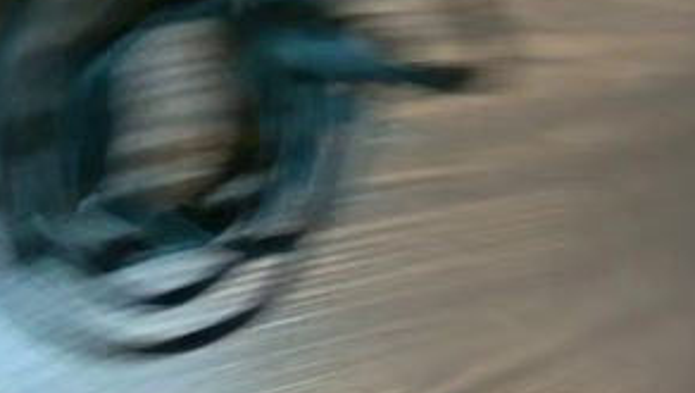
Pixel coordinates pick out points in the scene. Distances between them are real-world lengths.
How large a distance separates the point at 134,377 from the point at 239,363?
0.036 metres

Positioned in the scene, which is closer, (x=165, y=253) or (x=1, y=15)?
(x=1, y=15)

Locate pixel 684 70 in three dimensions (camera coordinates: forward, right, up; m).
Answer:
(0.289, 0.116, 0.043)

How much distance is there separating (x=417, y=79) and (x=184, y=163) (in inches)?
2.92

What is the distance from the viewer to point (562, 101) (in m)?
0.269

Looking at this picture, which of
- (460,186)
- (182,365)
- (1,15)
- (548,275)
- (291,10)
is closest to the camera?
(1,15)

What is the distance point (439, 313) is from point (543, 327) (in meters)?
0.058

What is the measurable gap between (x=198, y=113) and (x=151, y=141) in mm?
15

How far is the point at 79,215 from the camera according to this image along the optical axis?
20.4cm

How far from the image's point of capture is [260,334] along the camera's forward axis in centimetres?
25.3

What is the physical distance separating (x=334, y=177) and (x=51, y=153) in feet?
0.278

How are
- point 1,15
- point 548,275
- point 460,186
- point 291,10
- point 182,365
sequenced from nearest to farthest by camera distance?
point 1,15 → point 291,10 → point 182,365 → point 460,186 → point 548,275

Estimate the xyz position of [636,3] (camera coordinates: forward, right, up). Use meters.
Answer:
(0.264, 0.091, 0.061)

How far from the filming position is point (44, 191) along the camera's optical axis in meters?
0.196

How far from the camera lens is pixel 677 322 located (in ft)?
1.194

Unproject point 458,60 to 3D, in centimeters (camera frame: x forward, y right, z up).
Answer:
(24.1, 3.2, 4.0)

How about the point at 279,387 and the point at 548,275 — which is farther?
the point at 548,275

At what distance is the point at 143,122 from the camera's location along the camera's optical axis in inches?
7.93

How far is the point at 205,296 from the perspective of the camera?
0.772 feet

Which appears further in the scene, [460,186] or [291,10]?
[460,186]

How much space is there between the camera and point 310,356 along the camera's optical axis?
268mm

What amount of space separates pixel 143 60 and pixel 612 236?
0.201m

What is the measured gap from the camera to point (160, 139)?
0.206 meters
